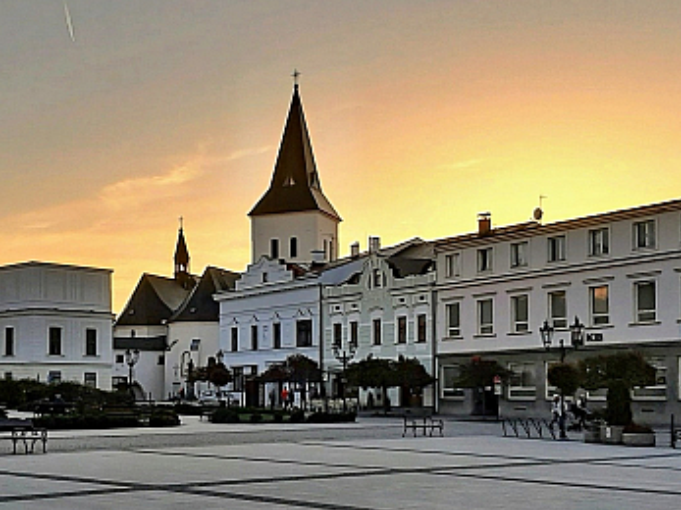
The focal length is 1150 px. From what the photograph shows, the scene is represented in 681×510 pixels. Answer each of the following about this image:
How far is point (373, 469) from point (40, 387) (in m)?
45.3

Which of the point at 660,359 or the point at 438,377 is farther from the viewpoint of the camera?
the point at 438,377

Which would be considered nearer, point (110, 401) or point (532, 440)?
point (532, 440)

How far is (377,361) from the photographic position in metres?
58.8

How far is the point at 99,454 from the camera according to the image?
89.7ft

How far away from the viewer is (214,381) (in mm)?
75927

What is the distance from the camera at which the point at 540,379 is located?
53553mm

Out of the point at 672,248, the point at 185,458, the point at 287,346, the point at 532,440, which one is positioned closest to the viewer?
the point at 185,458

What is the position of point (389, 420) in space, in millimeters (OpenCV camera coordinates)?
(2224, 7515, 51683)

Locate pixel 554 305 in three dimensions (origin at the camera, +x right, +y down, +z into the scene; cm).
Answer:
(992, 232, 5273)

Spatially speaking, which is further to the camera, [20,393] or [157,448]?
[20,393]

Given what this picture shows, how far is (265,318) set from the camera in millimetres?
77506

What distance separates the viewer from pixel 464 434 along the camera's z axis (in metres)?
39.6

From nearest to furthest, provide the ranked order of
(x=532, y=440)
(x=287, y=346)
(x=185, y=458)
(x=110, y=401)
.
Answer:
1. (x=185, y=458)
2. (x=532, y=440)
3. (x=110, y=401)
4. (x=287, y=346)

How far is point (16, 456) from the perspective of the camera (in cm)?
2678

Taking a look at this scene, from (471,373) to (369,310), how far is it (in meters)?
14.1

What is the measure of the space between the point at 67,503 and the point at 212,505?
204cm

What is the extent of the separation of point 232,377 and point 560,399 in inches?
1613

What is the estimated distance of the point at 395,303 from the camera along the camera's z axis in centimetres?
6414

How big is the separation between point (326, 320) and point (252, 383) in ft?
31.7

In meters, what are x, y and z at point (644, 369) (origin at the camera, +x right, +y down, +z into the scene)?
(10.00, 3.78, 37.24)

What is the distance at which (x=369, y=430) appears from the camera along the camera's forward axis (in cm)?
3782

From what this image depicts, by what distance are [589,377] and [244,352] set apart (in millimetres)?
44922
